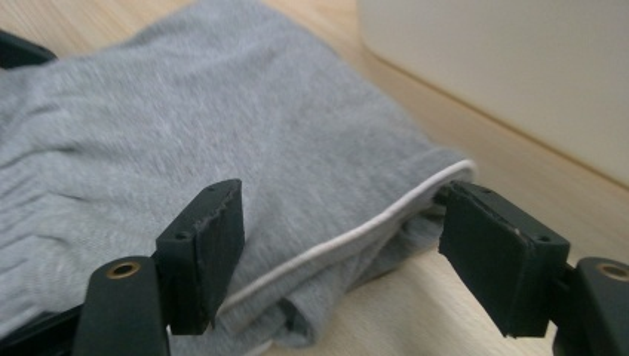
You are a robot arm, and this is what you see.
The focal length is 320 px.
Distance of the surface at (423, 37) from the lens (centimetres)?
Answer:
15.4 cm from the camera.
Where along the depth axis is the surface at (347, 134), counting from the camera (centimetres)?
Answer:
Estimated at 14.3 cm.
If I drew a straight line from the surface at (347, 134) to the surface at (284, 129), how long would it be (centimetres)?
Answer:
I get 3.1 cm.
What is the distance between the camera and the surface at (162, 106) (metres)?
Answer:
Close to 0.171 m.
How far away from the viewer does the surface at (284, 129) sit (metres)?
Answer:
That's 0.153 m.
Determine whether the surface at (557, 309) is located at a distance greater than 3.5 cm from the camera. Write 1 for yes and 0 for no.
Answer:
1
